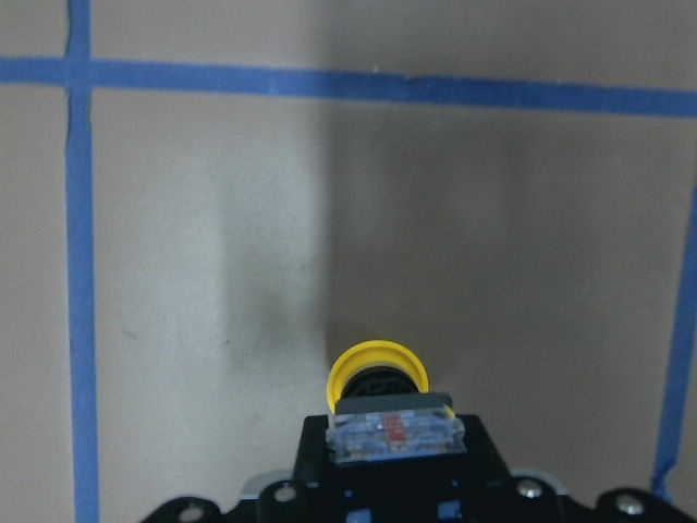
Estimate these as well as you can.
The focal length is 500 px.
How far from the camera would you say the surface at (573,55) is?
A. 19.4 centimeters B. 2.3 centimeters C. 4.7 centimeters D. 9.5 centimeters
Answer: A. 19.4 centimeters
how much deeper in the frame is the surface at (181,440) than the surface at (480,467)
A. 14.3 centimeters B. 4.8 centimeters C. 8.3 centimeters D. 2.8 centimeters
Answer: C. 8.3 centimeters
The surface at (530,233) — depth?
A. 9.2 centimeters B. 20.3 centimeters C. 44.5 centimeters
Answer: B. 20.3 centimeters
Checking: how far is the surface at (480,467) from the surface at (184,306)?
A. 6.1 centimeters B. 12.9 centimeters
Answer: B. 12.9 centimeters
Report the depth value at the surface at (85,117).
A. 5.4 centimeters B. 10.1 centimeters C. 19.0 centimeters D. 2.8 centimeters
Answer: C. 19.0 centimeters
What depth would a depth sensor at the camera report for the surface at (184,306)?
A. 10.8 centimeters B. 20.1 centimeters
Answer: B. 20.1 centimeters
So how far away from us is the surface at (285,224) in this picture?
A. 13.9 centimeters B. 19.9 centimeters C. 40.4 centimeters D. 28.3 centimeters
Answer: B. 19.9 centimeters
Give me the direct distance from the surface at (181,440) to the surface at (285,224).
A. 2.8 centimeters B. 18.8 centimeters C. 9.9 centimeters D. 5.2 centimeters
Answer: C. 9.9 centimeters
